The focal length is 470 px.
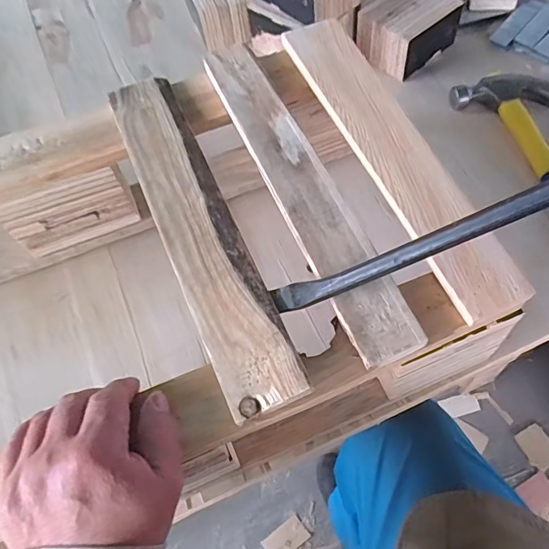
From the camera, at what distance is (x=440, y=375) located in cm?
43.0

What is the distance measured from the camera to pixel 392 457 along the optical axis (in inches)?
20.57

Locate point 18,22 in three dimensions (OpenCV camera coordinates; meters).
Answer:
(-0.389, -0.383, 0.849)

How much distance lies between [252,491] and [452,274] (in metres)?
0.820

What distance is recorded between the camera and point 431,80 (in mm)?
688

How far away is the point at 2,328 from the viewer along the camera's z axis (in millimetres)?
545

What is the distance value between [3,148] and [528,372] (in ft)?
3.577

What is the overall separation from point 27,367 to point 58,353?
3.3 cm

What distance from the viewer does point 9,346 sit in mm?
535

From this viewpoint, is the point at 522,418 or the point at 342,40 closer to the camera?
the point at 342,40

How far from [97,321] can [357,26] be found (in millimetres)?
524

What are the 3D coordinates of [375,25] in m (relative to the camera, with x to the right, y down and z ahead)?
(0.140, -0.330, 0.671)

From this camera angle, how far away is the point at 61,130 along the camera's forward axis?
1.683 feet

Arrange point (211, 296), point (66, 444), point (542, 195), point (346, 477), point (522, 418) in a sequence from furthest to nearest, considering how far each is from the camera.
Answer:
point (522, 418) > point (346, 477) > point (211, 296) > point (66, 444) > point (542, 195)

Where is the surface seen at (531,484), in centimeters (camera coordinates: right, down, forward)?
(56.9, 46.4, 94.0)

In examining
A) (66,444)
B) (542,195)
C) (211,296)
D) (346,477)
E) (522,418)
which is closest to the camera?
(542,195)

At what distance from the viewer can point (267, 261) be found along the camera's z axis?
556 millimetres

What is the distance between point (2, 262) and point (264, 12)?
463mm

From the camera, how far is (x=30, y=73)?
77.6 centimetres

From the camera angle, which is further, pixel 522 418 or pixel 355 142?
pixel 522 418

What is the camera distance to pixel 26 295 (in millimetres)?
563

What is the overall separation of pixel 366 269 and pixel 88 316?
340mm

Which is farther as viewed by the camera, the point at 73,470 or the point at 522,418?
the point at 522,418
